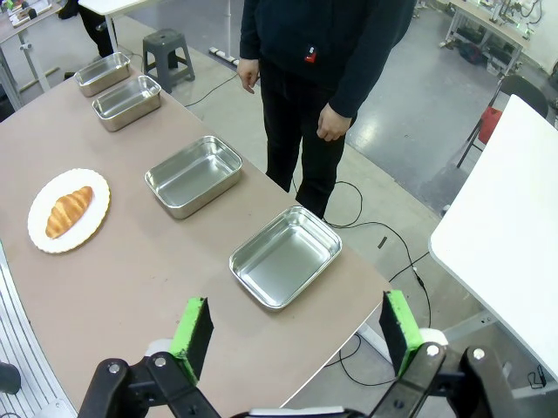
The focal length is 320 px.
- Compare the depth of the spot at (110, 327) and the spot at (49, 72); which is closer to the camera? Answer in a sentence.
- Comparing the spot at (110, 327) with the spot at (49, 72), the nearer to the camera is the spot at (110, 327).
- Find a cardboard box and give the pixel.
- I can't see the cardboard box here.
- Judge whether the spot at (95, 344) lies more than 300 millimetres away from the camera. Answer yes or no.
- Yes
